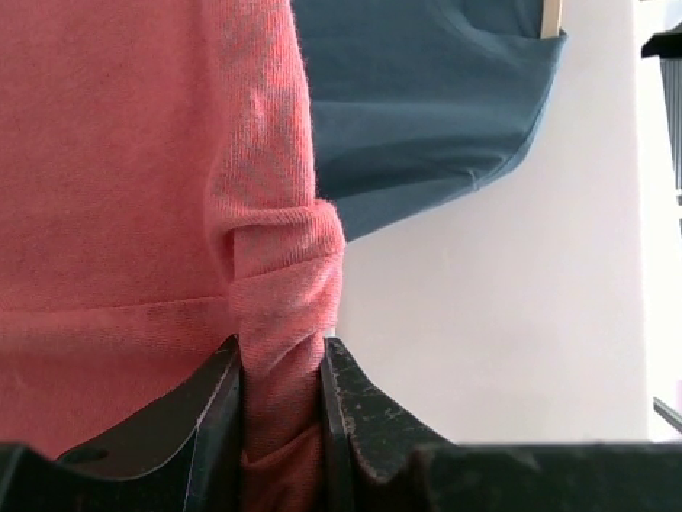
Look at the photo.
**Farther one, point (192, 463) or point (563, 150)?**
Between point (192, 463) and point (563, 150), the more distant from the lens is point (563, 150).

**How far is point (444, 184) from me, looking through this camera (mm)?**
From the viewpoint of this photo, point (444, 184) is 544 mm away.

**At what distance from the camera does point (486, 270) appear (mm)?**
The depth at point (486, 270) is 746 mm.

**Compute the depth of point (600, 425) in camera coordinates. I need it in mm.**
Looking through the camera, point (600, 425) is about 732 mm away.

